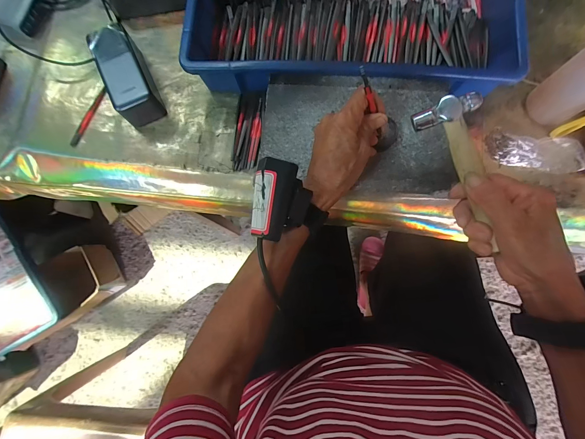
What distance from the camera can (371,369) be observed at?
11.72 inches

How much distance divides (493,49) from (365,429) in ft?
1.563

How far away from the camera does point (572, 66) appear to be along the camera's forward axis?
338 millimetres

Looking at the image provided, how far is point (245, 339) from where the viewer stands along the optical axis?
25.7cm

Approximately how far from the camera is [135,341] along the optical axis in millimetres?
885

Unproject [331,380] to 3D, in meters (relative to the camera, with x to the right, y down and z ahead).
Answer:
(0.039, 0.159, 0.286)

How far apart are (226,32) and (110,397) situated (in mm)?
998

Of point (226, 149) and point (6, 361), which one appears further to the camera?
point (6, 361)

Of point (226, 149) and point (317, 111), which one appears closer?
point (317, 111)

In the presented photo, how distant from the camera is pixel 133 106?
38.6 cm

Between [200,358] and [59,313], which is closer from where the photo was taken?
[200,358]

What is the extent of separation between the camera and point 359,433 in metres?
0.222

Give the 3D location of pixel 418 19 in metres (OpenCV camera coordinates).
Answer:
(0.168, -0.268, 0.387)

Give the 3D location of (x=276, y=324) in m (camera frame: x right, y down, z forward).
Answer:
(-0.026, 0.170, 0.468)

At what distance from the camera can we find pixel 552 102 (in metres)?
0.378

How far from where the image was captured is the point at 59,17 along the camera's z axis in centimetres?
45.5

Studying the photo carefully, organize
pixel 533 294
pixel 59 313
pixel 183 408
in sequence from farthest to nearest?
1. pixel 59 313
2. pixel 533 294
3. pixel 183 408

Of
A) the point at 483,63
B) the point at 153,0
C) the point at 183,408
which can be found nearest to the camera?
the point at 183,408

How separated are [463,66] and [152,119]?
0.441 m

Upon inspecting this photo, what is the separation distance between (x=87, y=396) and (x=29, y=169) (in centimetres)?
75.1

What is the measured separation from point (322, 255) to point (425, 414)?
0.285m

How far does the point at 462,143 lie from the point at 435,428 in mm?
245

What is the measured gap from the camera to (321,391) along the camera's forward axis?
0.895ft
